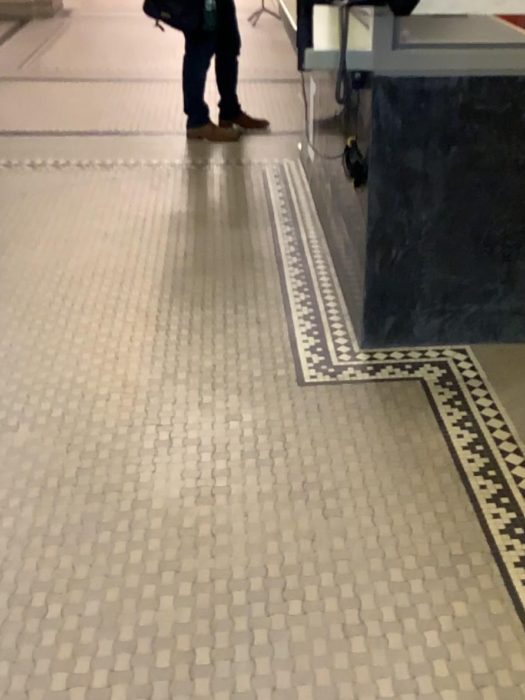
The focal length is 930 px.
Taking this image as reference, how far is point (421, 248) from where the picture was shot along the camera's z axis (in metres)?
2.99

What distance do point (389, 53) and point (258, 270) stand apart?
1296 mm

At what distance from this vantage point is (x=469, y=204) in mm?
2938

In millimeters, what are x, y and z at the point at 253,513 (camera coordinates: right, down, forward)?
(-22, 408, 2367)

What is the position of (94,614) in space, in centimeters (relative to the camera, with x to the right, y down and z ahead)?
(-36, 57, 206)

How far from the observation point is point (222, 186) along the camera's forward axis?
187 inches

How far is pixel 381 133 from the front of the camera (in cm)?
284

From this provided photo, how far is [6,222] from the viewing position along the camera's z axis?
170 inches

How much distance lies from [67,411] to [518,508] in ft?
4.35

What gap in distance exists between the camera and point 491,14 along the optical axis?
2694 millimetres

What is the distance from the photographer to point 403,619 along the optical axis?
203 cm

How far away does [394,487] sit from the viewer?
245 centimetres

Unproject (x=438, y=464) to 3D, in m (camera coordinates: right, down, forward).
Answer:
(0.48, 0.31, 2.54)

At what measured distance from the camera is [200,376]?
9.85ft

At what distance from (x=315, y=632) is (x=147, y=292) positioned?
1.88 m

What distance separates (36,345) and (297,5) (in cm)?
141
